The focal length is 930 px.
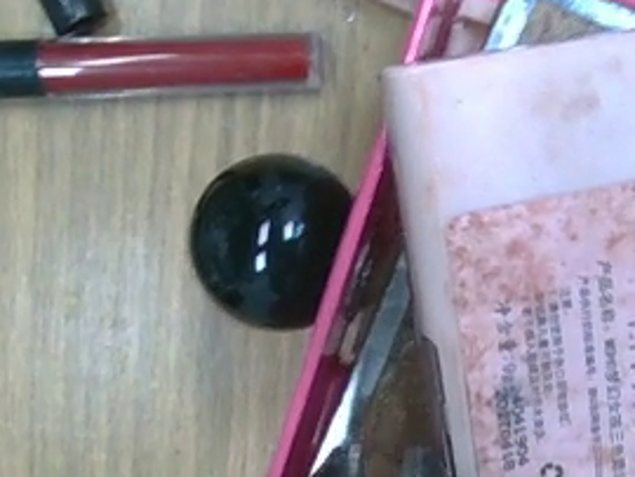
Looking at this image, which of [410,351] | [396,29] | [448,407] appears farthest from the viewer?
[396,29]

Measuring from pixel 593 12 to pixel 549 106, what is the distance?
0.098 ft

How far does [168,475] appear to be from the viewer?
24.9cm

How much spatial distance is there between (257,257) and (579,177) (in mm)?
54

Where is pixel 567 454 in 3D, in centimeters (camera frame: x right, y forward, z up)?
(3.8, 13.6, -3.3)

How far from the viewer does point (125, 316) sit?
0.802ft

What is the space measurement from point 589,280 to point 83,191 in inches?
5.83

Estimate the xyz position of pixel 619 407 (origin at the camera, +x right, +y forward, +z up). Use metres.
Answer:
(0.046, 0.135, -0.026)

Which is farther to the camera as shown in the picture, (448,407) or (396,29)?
(396,29)

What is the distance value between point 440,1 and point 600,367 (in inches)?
2.41

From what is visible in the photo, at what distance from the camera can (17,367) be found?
247 mm

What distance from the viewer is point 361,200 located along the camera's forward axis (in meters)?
0.134

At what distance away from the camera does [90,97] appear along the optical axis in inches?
9.39

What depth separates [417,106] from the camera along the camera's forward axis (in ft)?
0.407

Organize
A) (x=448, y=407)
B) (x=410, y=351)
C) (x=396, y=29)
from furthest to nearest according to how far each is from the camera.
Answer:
(x=396, y=29) → (x=410, y=351) → (x=448, y=407)

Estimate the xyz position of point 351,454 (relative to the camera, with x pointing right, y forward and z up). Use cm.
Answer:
(0.5, 14.5, -3.5)

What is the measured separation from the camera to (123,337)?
9.64 inches

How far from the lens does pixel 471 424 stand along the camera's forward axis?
0.435 feet

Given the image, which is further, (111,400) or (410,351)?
(111,400)

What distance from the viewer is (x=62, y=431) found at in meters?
0.248

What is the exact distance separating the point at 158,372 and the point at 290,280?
104 mm

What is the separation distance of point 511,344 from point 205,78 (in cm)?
12.3

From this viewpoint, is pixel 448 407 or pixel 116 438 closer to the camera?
pixel 448 407
